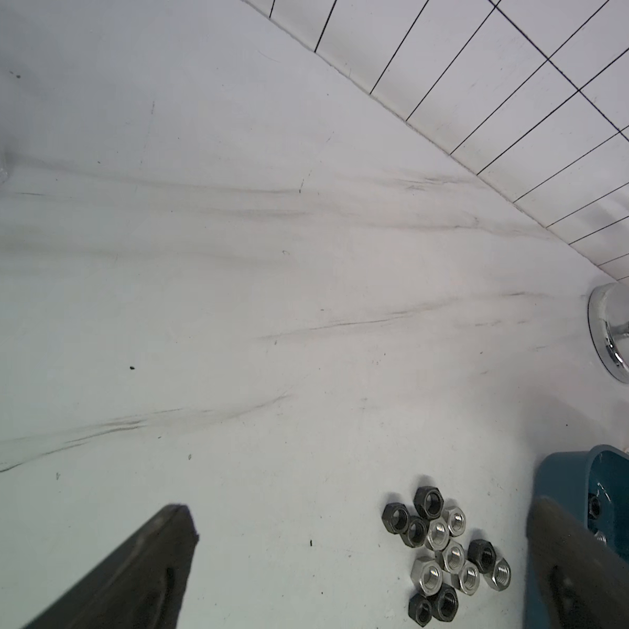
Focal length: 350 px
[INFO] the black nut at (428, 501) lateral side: right
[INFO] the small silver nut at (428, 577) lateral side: right
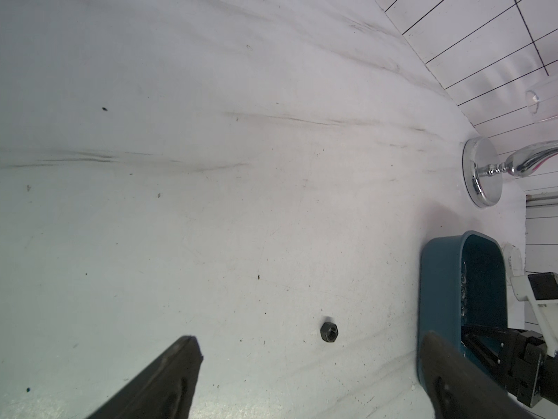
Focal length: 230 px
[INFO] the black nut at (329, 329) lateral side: right
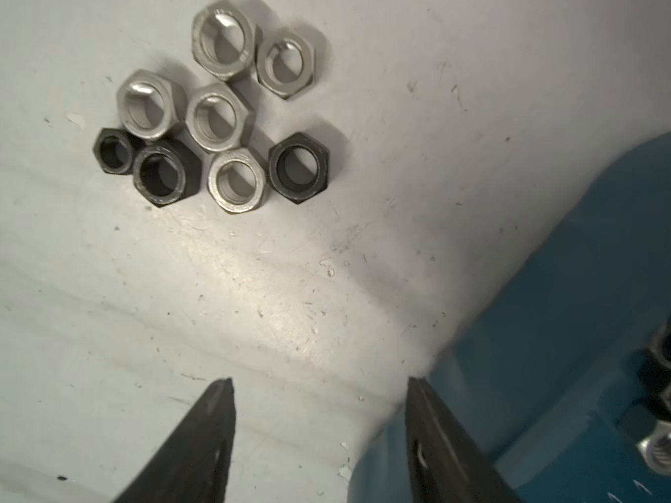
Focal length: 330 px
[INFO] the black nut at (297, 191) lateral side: left
